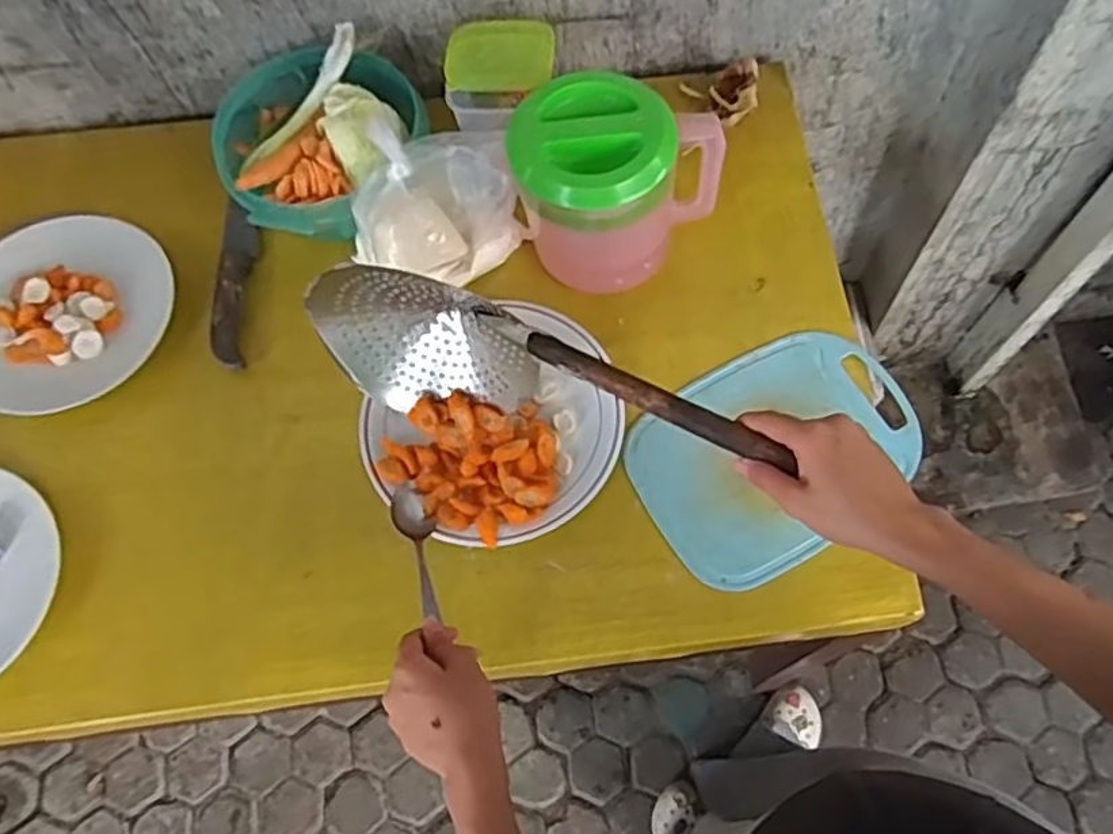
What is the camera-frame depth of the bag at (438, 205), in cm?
71.4
